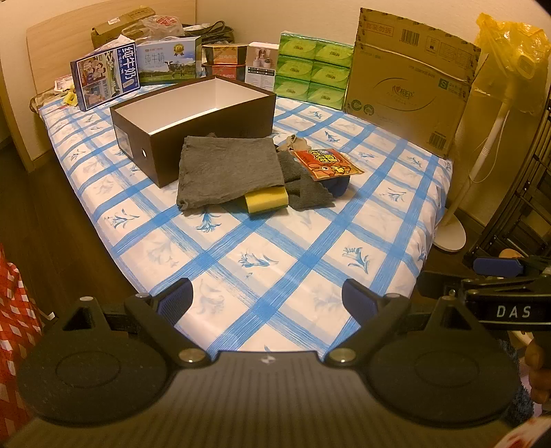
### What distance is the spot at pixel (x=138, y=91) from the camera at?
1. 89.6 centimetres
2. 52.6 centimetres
1

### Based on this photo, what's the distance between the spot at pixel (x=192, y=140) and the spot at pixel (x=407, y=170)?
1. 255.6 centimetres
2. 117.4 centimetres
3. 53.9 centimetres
3

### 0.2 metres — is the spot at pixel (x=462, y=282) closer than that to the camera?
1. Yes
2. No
1

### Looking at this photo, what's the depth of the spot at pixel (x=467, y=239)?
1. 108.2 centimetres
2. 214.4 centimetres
1

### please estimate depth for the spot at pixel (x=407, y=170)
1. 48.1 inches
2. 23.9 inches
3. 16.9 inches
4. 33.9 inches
2

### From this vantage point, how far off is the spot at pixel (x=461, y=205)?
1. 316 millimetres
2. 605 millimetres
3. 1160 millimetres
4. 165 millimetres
3

